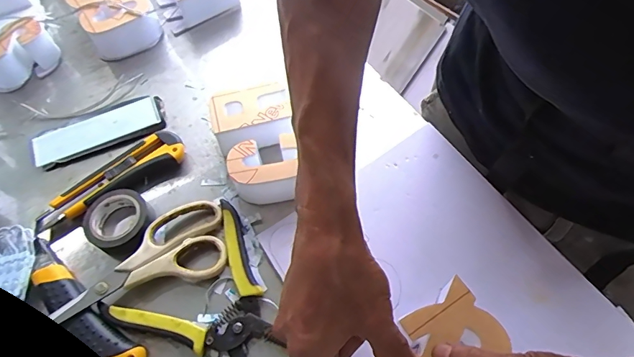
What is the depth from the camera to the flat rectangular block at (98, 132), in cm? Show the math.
Opposite edges: (33, 154), (163, 108)
Physical size across the line of sight ~ 15.5 cm
Apparent size = sqrt((163 - 33)**2 + (154 - 108)**2) = 138 px
Focal length ~ 420 px
Distance = focal length * physical size / apparent size = 420 * 15.5 / 138 = 47.2 cm
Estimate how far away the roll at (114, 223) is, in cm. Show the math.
Opposite edges: (137, 191), (98, 248)
Physical size across the line of sight ~ 6.6 cm
Apparent size = sqrt((137 - 98)**2 + (248 - 191)**2) = 69 px
Distance = focal length * physical size / apparent size = 420 * 6.6 / 69 = 40.2 cm
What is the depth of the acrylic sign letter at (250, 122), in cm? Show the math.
Opposite edges: (211, 127), (290, 108)
Physical size across the line of sight ~ 8.7 cm
Apparent size = sqrt((290 - 211)**2 + (127 - 108)**2) = 81 px
Distance = focal length * physical size / apparent size = 420 * 8.7 / 81 = 45.1 cm
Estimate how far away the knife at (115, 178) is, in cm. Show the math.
Opposite edges: (35, 221), (184, 145)
Physical size across the line of sight ~ 17.3 cm
Apparent size = sqrt((184 - 35)**2 + (221 - 145)**2) = 167 px
Distance = focal length * physical size / apparent size = 420 * 17.3 / 167 = 43.5 cm
